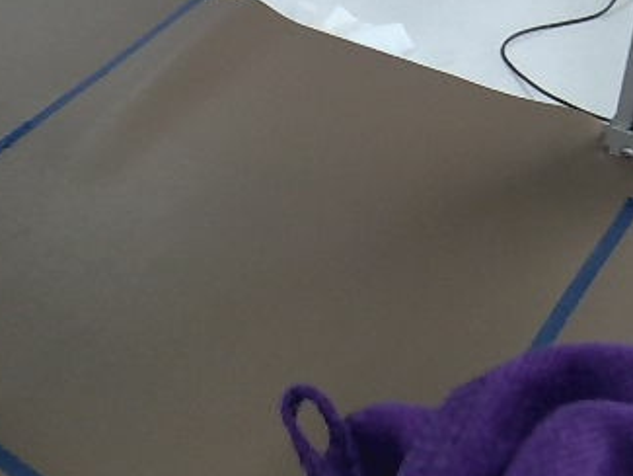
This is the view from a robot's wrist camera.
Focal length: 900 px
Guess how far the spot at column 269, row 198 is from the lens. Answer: About 58.7 centimeters.
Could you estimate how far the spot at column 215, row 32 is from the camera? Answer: About 72.4 centimeters.
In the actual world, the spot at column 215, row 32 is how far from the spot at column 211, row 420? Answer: About 36.3 centimeters.
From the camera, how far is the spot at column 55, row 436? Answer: About 47.5 centimeters.
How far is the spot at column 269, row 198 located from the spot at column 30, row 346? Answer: About 17.5 centimeters.
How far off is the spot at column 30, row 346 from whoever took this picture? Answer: About 51.9 centimeters.
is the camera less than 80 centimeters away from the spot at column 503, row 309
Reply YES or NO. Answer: YES.
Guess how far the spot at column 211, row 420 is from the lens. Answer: About 47.3 centimeters.
